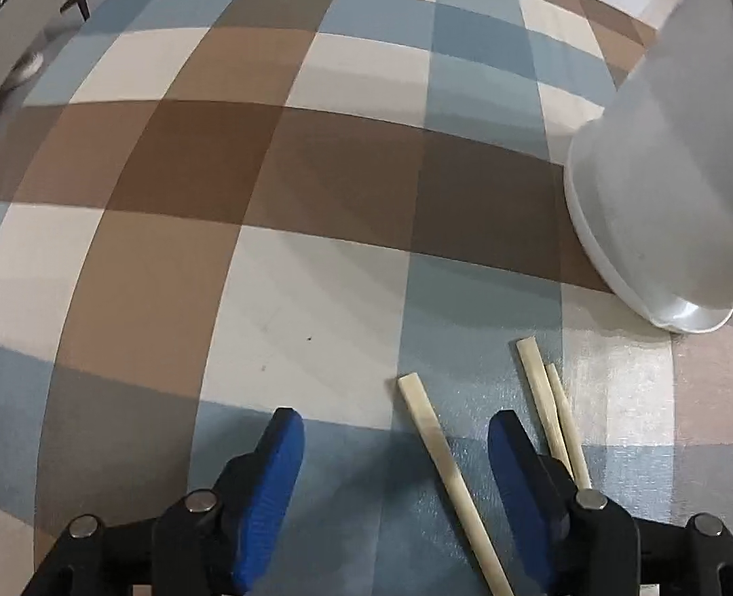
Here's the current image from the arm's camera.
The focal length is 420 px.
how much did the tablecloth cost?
can't tell from the photo
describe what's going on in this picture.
a black gripper with two fingers is reaching over a table covered in a brown, blue and cream checked cloth. a few thin, pale sticks lie near the fingers, and a whitish container stands on the right.
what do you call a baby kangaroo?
a joey
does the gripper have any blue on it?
yes, the insides of its fingers are blue.
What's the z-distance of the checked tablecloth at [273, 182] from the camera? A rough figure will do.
0.16m.
